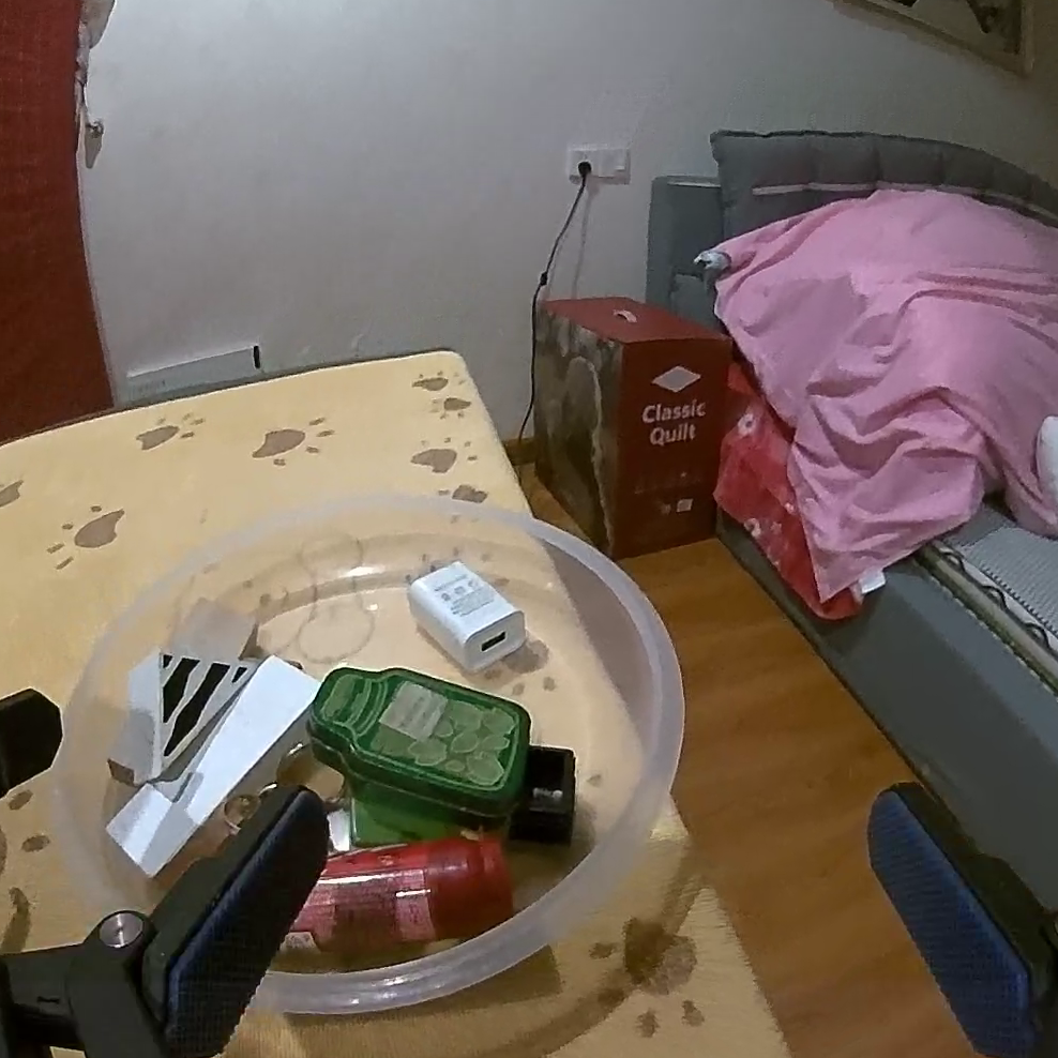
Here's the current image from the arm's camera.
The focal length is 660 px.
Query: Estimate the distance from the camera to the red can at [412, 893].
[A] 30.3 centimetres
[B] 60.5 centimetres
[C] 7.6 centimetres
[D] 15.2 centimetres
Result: [D] 15.2 centimetres
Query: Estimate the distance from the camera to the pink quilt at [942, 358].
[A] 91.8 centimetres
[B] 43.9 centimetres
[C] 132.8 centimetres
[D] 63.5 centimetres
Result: [A] 91.8 centimetres
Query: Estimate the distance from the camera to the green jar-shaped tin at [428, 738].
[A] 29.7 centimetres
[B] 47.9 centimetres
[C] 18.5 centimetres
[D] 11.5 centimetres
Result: [C] 18.5 centimetres
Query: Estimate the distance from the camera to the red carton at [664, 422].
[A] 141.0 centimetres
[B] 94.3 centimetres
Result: [A] 141.0 centimetres
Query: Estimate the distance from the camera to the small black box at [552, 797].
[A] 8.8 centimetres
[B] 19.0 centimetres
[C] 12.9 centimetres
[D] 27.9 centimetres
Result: [B] 19.0 centimetres
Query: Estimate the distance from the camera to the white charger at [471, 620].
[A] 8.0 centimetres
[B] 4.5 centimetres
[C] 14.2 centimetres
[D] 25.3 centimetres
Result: [D] 25.3 centimetres
